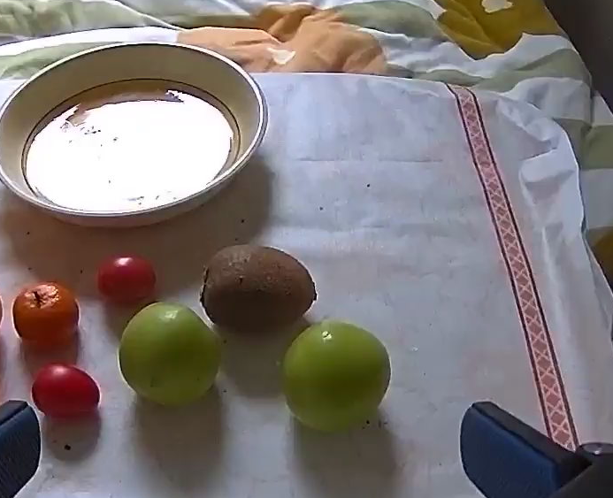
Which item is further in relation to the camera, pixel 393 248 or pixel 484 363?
pixel 393 248

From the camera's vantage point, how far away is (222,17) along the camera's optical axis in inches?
36.39

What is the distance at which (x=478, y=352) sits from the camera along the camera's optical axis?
37.9cm

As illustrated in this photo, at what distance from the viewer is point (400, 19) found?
35.79 inches

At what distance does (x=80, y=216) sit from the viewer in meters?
0.388

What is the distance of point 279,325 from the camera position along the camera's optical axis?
0.364m

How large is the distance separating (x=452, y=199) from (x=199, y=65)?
223 millimetres

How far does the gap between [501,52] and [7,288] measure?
0.758 meters

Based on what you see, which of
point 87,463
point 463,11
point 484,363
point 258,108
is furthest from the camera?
point 463,11

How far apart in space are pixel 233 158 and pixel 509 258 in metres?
0.202

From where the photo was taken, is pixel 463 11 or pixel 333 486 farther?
pixel 463 11

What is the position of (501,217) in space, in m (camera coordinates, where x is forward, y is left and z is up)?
(0.453, -0.138, 0.022)

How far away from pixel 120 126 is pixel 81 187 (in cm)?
6.8

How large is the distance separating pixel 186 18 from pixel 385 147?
1.843 feet

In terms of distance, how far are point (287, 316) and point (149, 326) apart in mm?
79

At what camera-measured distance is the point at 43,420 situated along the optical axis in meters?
0.328

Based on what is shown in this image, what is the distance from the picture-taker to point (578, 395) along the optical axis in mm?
356

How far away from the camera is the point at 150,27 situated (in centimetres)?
88.4

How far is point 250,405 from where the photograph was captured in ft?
1.139

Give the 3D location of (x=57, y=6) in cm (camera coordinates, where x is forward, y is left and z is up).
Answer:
(91.9, 37.7, 37.7)

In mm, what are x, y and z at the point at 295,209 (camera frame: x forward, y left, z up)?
(445, 8, 27)

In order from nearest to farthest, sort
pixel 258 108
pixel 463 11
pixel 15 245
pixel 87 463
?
pixel 87 463, pixel 15 245, pixel 258 108, pixel 463 11

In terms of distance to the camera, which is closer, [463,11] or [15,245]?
[15,245]
